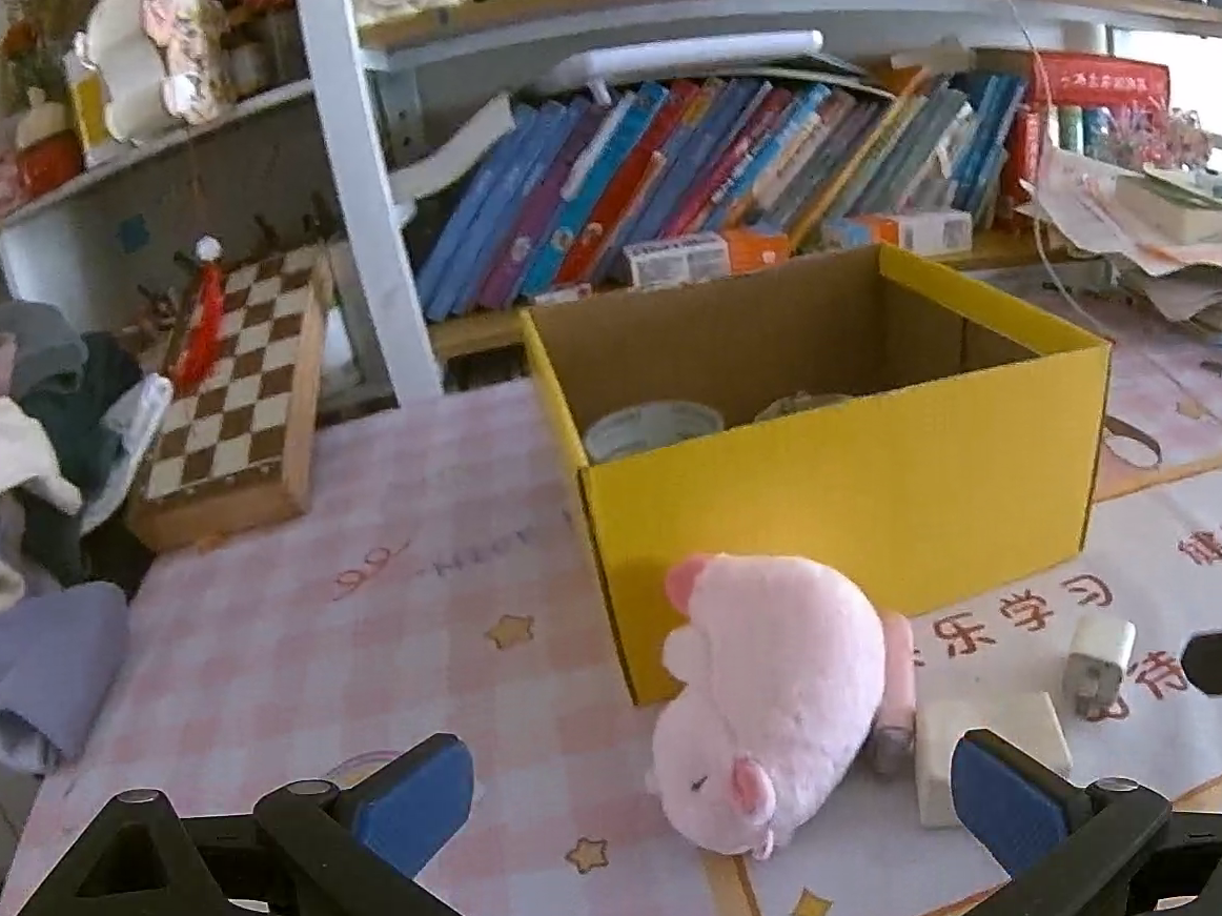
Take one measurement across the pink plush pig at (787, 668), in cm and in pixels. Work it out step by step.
Real span ~ 10.4 cm
Edge pixels: (771, 855), (797, 556)
Apparent span = sqrt((797 - 771)**2 + (855 - 556)**2) = 300 px
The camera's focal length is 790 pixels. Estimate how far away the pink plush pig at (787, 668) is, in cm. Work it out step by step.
Distance from the camera = focal length * real span / apparent span = 790 * 10.4 / 300 = 27.4 cm
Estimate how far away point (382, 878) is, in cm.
7.3
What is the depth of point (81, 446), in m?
0.458
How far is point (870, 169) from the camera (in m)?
0.709
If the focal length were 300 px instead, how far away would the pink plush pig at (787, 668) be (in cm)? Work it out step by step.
Distance from the camera = focal length * real span / apparent span = 300 * 10.4 / 300 = 10.4 cm
